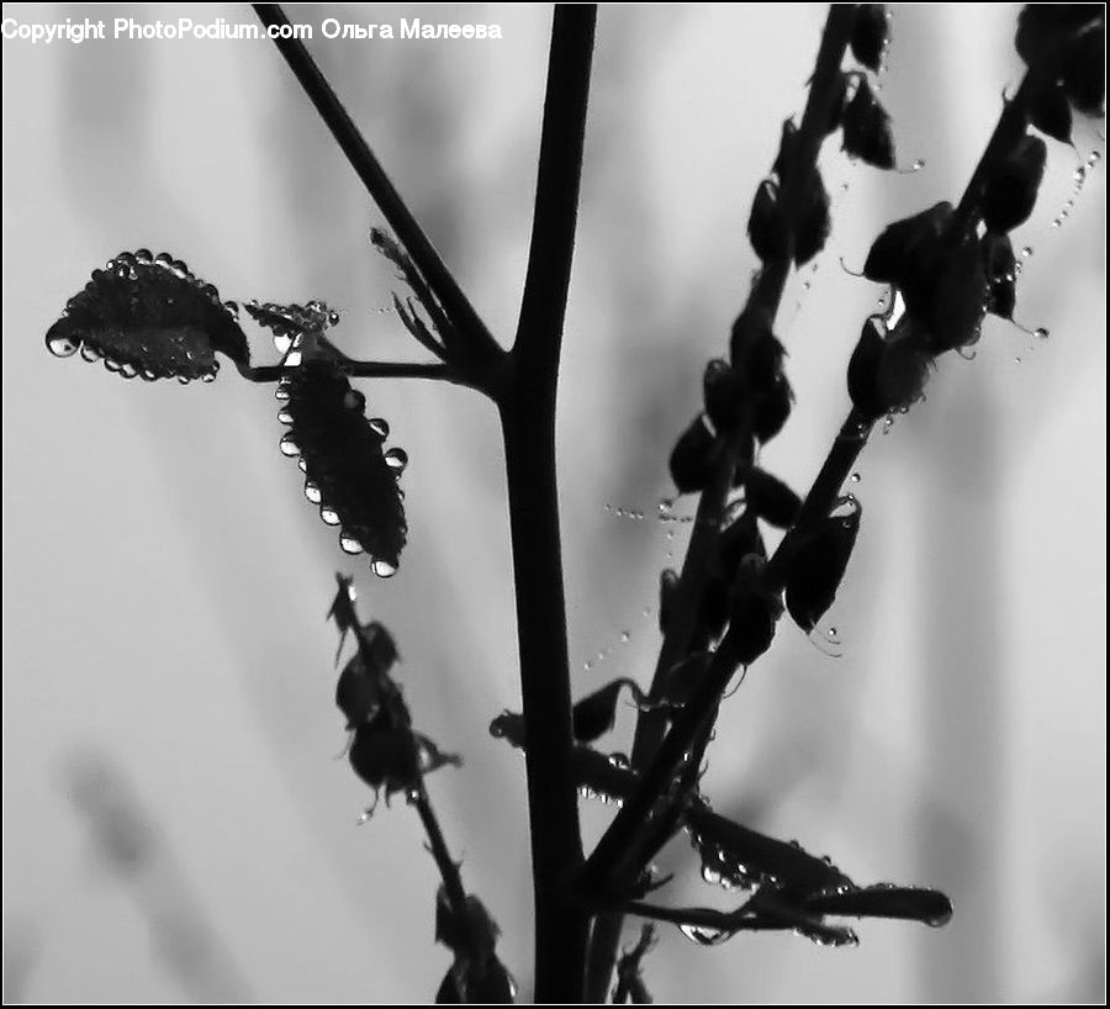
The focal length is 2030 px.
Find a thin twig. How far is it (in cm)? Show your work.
Location: (543, 516)
Edge pixels: (543, 997), (565, 5)
Apparent size = sqrt((565 - 543)**2 + (997 - 5)**2) = 992 px
True size ~ 4.3 cm
Depth = focal length * true size / apparent size = 2030 * 4.3 / 992 = 8.8 cm
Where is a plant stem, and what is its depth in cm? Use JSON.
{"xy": [445, 865], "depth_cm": 9.7}
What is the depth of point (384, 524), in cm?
9.1
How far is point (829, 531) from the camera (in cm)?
8.3
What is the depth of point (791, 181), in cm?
8.3
